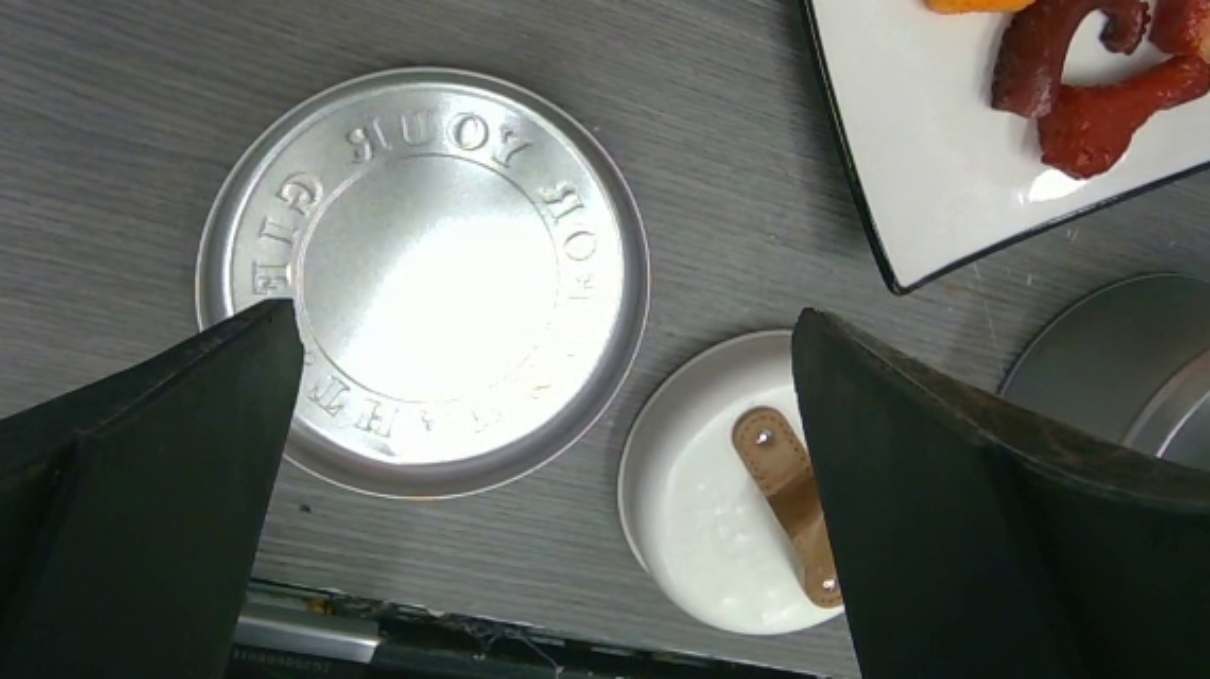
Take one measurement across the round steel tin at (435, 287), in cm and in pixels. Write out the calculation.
True size ≈ 14.2 cm
Edge pixels: (312, 100), (549, 460)
Apparent size = sqrt((549 - 312)^2 + (460 - 100)^2) = 431 px
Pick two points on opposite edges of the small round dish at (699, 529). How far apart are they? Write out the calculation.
True size ≈ 9.8 cm
Edge pixels: (693, 360), (744, 633)
Apparent size = sqrt((744 - 693)^2 + (633 - 360)^2) = 278 px
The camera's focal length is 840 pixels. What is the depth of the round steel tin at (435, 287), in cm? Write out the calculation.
Distance from the camera = focal length * true size / apparent size = 840 * 14.2 / 431 = 27.7 cm
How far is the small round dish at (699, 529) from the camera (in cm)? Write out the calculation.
Distance from the camera = focal length * true size / apparent size = 840 * 9.8 / 278 = 29.6 cm
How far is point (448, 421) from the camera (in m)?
0.278
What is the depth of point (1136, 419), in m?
0.262
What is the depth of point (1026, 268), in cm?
30.5
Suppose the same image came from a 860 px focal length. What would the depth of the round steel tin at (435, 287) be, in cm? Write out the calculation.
Distance from the camera = focal length * true size / apparent size = 860 * 14.2 / 431 = 28.3 cm
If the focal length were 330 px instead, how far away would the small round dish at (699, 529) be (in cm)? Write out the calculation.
Distance from the camera = focal length * true size / apparent size = 330 * 9.8 / 278 = 11.6 cm
